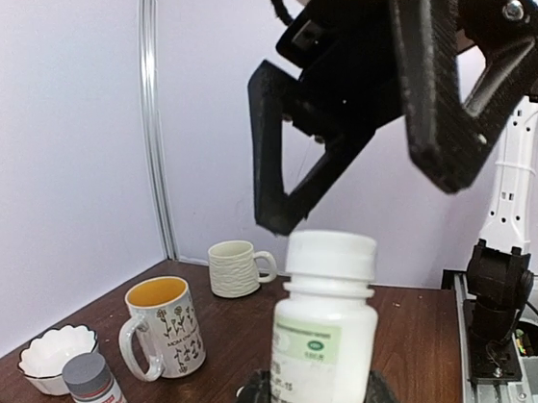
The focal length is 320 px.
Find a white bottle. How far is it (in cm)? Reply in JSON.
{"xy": [326, 323], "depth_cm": 7.5}
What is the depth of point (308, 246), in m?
0.08
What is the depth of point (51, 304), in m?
0.50
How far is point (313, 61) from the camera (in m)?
0.14
